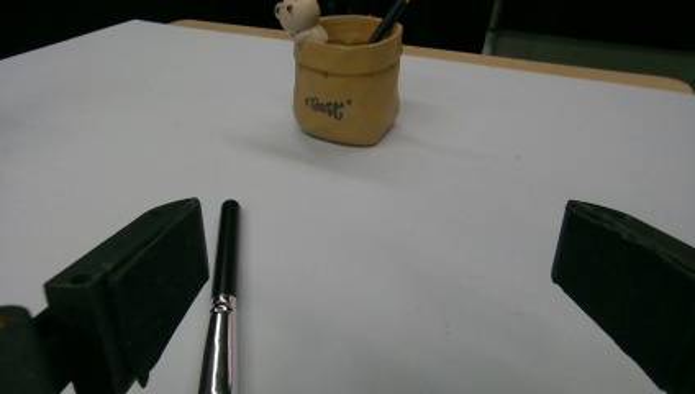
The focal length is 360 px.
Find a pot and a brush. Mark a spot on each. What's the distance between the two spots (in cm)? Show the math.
Pot: pixel (348, 81), depth ~ 24.3 cm
Brush: pixel (223, 278), depth ~ 17.6 cm
Gap in the image plane ~ 13.4 cm
Depth gap = 24.3 - 17.6 = 6.7 cm
Distance = sqrt(gap in the image plane**2 + depth gap**2) = sqrt(13.4**2 + 6.7**2) = 15.0 cm
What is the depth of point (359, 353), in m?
0.16
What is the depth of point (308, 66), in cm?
24.9
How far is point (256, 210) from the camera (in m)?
0.23
